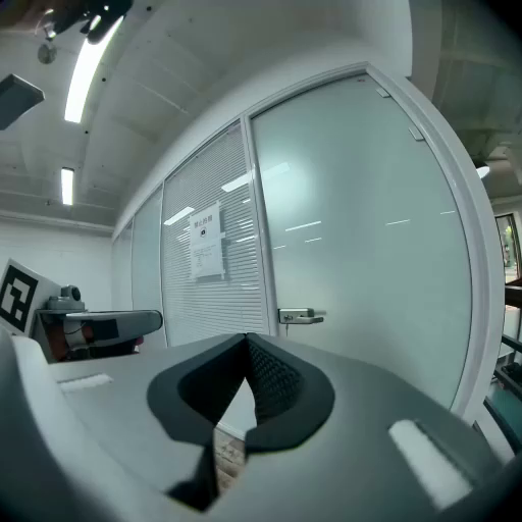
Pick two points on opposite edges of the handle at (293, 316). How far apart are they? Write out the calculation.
Actual size ≈ 16.5 cm
Endpoints: (278, 316), (314, 316)
Size in pixels = 314 − 278 = 36 px
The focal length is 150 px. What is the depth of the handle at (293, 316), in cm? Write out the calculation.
Depth = focal length × actual size / size in pixels = 150 × 16.5 / 36 = 68.8 cm
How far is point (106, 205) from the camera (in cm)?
326.9
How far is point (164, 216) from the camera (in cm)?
143.5
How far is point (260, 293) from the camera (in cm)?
74.2
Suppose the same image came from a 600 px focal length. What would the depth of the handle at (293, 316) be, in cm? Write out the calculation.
Depth = focal length × actual size / size in pixels = 600 × 16.5 / 36 = 275.0 cm
